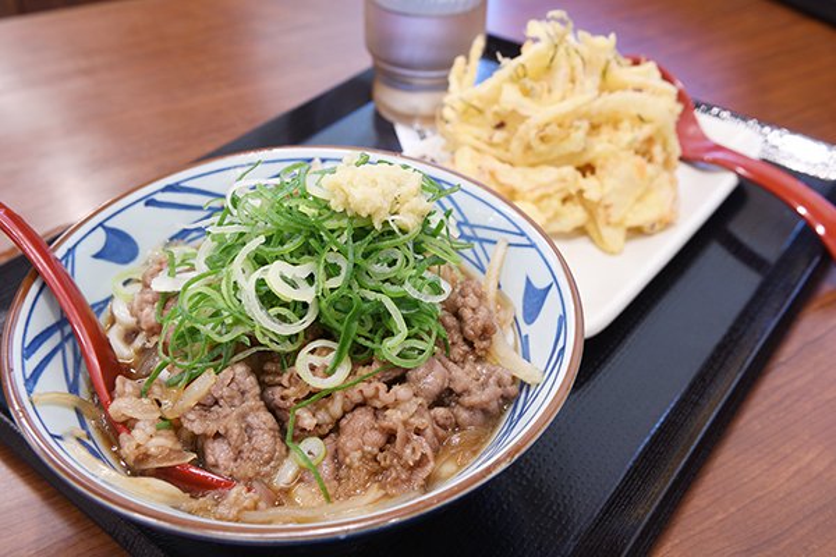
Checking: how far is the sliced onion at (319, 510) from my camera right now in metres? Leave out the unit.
0.335
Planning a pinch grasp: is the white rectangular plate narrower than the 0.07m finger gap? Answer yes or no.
No.
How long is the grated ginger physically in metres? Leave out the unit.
0.038
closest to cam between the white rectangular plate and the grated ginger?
grated ginger
